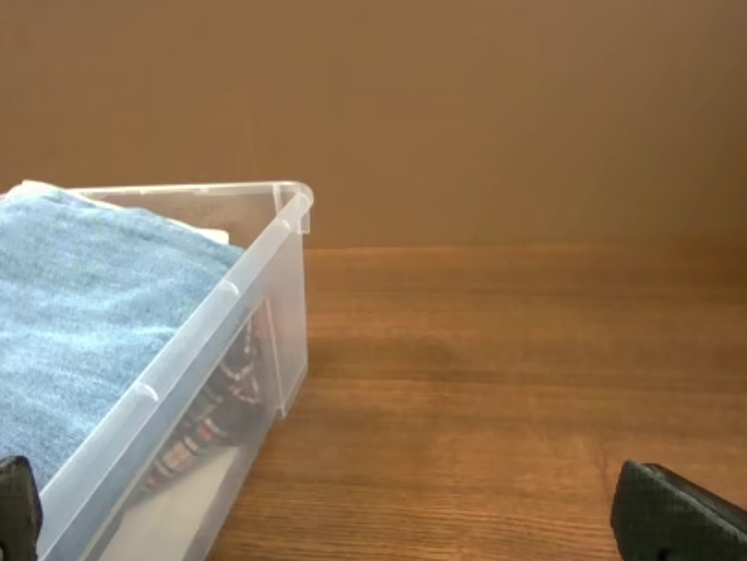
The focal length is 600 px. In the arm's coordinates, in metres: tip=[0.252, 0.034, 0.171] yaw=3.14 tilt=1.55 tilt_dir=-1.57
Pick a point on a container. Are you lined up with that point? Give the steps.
Container: at (139, 558)
Spot straight below the gripper: below the picture
Error right in the picture ≈ -0.108 m
Error up in the picture ≈ 0.116 m
Picture right, in the arm's axes = (cos(yaw), sin(yaw)) = (cos(3.14), sin(3.14)) = (-1.000, 0.002)
Picture up, in the arm's axes = (-sin(yaw), cos(yaw)) = (-0.002, -1.000)
Move = error right × picture right + error up × picture up = -0.108 × (-1.000, 0.002) + 0.116 × (-0.002, -1.000) = (0.108, -0.116) m
Target = tip + move = (0.252, 0.034) + (0.108, -0.116) = (0.360, -0.082) m
Distance to move = √(0.108² + (-0.116)²) = 0.158 m
Lined up (within 0.02 m)? 0.158 ≥ 0.02, so no
